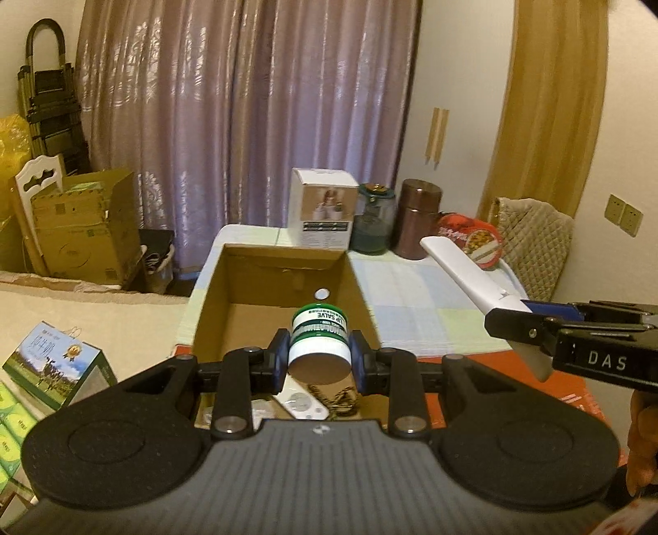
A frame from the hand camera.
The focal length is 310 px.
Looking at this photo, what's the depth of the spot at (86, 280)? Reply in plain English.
Relative to the camera, the spot at (86, 280) sits at a depth of 0.969 m.
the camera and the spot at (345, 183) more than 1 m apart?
No
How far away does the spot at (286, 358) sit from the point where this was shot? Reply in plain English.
From the viewpoint of this photo, the spot at (286, 358) is 0.130 m away.
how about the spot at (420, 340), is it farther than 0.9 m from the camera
No
